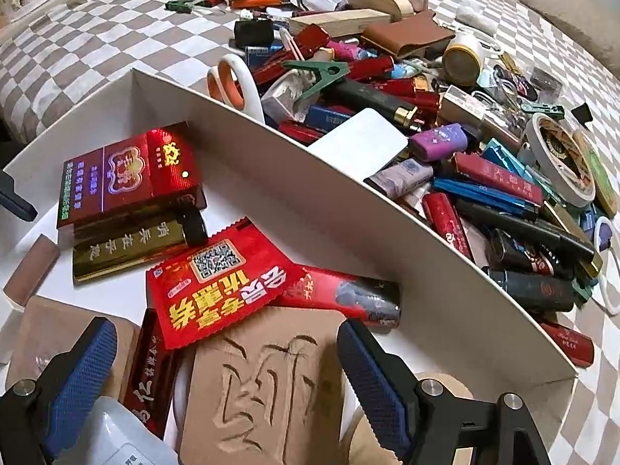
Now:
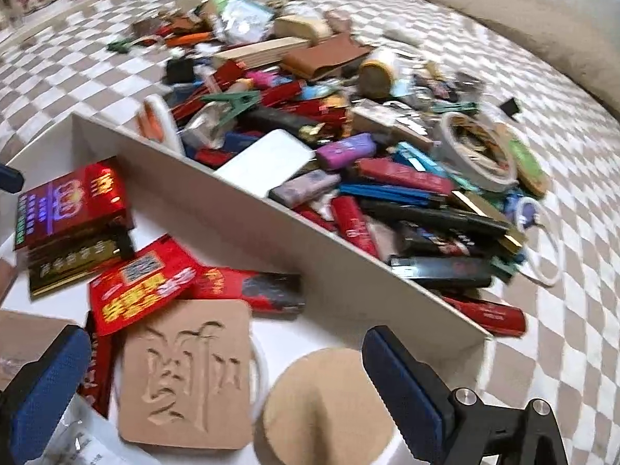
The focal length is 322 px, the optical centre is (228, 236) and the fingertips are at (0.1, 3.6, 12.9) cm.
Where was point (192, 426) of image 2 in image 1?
[269, 458]
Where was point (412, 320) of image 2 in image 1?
[507, 344]
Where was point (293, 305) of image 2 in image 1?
[391, 318]
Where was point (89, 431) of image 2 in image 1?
[142, 454]
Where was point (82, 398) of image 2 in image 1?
[134, 413]
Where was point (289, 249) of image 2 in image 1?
[390, 250]
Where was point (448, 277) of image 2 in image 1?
[536, 297]
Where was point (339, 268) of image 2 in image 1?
[442, 277]
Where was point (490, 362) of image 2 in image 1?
[571, 400]
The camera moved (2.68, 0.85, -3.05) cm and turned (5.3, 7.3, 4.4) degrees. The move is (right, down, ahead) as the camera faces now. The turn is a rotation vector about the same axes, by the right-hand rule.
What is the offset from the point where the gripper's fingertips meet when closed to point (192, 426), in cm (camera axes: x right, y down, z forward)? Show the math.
Same point in image 1: (269, 458)
Lens distortion: too large to triangulate
Estimated depth ≈ 12.8 cm
Right of the camera ≈ -1.7 cm
Down from the camera ≈ 8.7 cm
From the fingertips = (right, down, depth) - fingertips = (-1.7, 8.7, 12.8) - (0.1, 3.6, 12.9) = (-1.8, 5.1, -0.1) cm
Between the fingers? no
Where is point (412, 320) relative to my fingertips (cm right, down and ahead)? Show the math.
Same point in image 1: (507, 344)
Lens distortion: too large to triangulate
Estimated depth ≈ 14.2 cm
Right of the camera ≈ 9.5 cm
Down from the camera ≈ 4.3 cm
From the fingertips = (right, down, depth) - fingertips = (9.5, 4.3, 14.2) - (0.1, 3.6, 12.9) = (9.4, 0.7, 1.3) cm
Between the fingers? no
